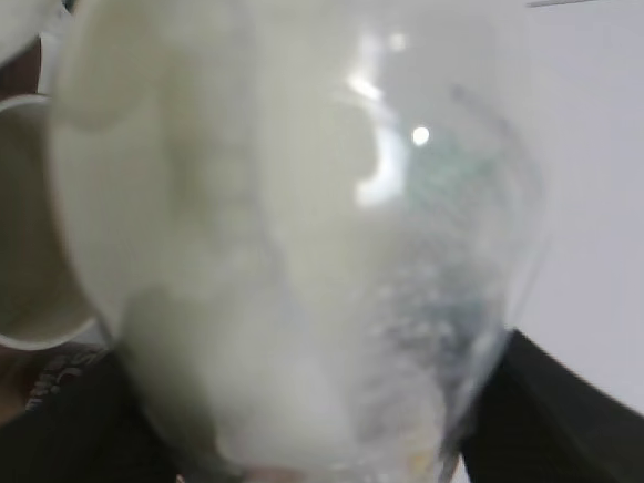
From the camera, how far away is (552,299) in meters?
0.370

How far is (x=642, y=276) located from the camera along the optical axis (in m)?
0.368

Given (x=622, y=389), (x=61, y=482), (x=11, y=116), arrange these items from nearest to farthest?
(x=61, y=482), (x=11, y=116), (x=622, y=389)

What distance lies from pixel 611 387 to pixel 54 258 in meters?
0.347

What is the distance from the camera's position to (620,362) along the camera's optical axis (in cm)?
36.7

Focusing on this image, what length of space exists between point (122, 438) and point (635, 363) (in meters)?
0.377

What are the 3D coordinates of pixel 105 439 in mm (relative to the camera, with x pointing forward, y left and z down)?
(72, 28, 25)

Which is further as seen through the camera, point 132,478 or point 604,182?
point 604,182

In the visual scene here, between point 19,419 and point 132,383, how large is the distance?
1.5 cm

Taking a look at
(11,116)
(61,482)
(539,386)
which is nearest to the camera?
(61,482)

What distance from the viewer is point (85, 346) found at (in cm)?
23.7

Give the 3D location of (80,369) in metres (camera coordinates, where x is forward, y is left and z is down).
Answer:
(0.212, 0.092, 0.049)

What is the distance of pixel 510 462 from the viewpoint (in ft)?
0.286

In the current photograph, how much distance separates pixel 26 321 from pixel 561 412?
0.518 feet

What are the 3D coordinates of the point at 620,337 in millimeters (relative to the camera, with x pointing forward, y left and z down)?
(367, -200, 64)

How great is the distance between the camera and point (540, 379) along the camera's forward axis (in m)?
0.084

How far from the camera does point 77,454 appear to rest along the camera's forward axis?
66 mm

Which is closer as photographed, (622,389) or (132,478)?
(132,478)

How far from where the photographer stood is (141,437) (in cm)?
8.6

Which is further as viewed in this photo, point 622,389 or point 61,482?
point 622,389

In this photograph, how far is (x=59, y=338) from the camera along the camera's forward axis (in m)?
0.171

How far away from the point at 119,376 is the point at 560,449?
0.063 meters

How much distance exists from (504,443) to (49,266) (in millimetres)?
169
